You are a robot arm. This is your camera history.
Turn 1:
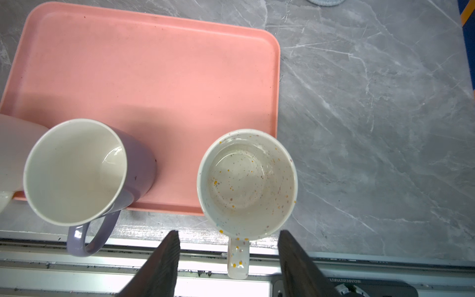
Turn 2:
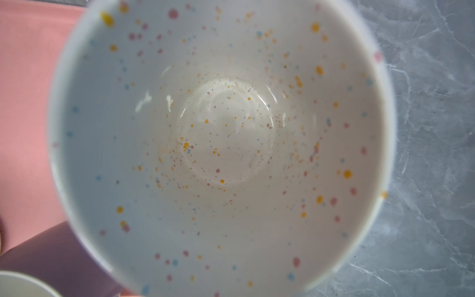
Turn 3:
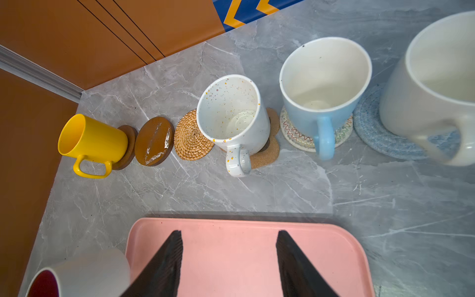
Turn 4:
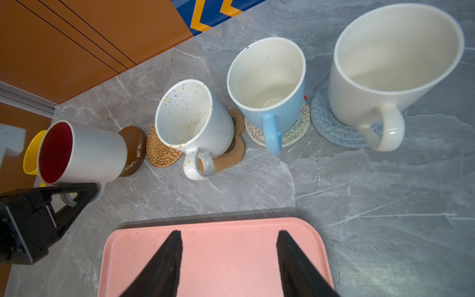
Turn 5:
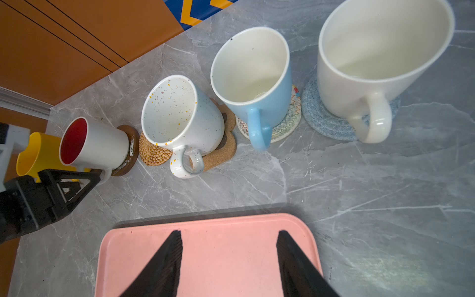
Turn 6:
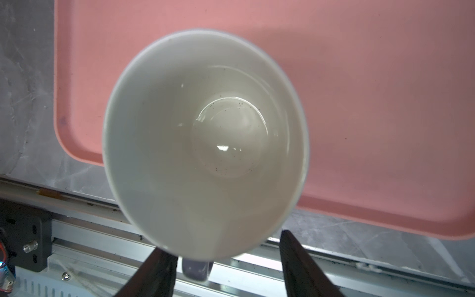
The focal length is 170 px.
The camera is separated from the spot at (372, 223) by 13 centimeters.
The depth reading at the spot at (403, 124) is 13 centimeters.
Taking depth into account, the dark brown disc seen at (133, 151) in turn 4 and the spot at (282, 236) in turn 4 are 36 centimeters apart.
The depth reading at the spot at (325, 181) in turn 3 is 24 centimeters.
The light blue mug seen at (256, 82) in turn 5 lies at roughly 24 centimeters from the camera.
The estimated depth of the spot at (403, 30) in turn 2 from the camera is 20 centimeters.
